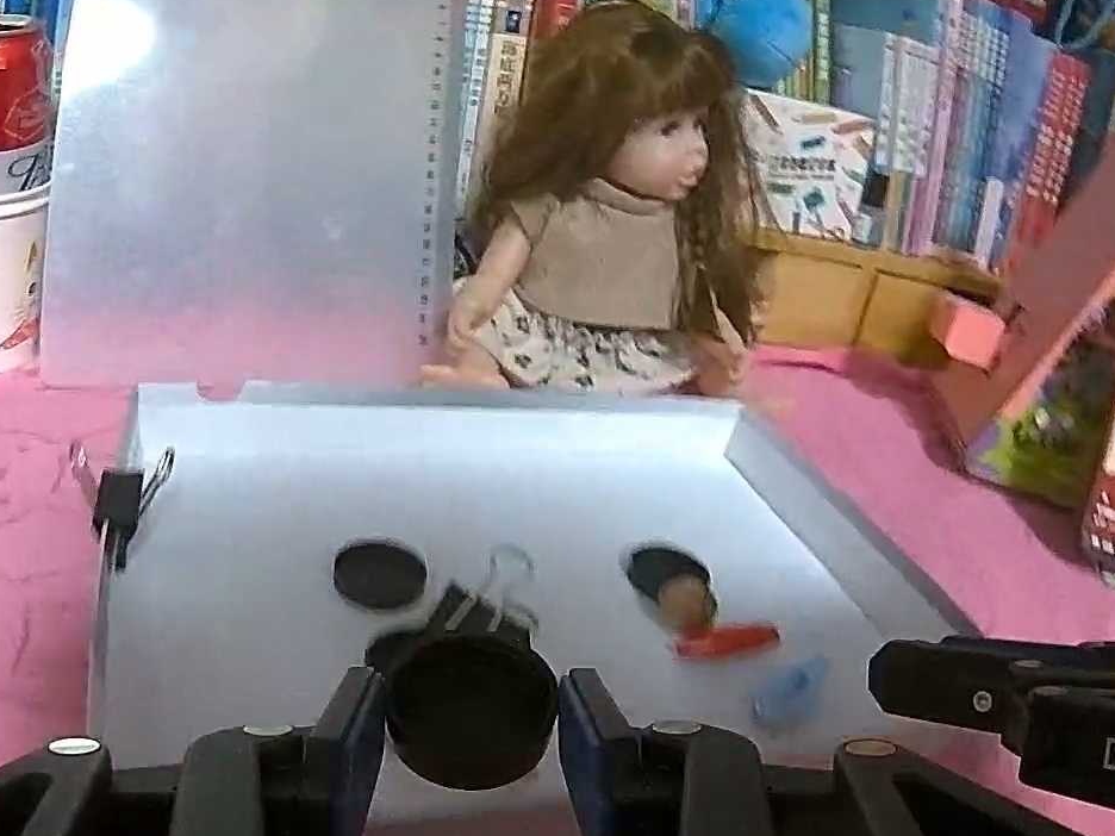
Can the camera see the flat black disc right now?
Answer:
Yep
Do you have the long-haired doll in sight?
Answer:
Yep
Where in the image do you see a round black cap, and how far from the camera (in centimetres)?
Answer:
(471, 724), 16.4cm
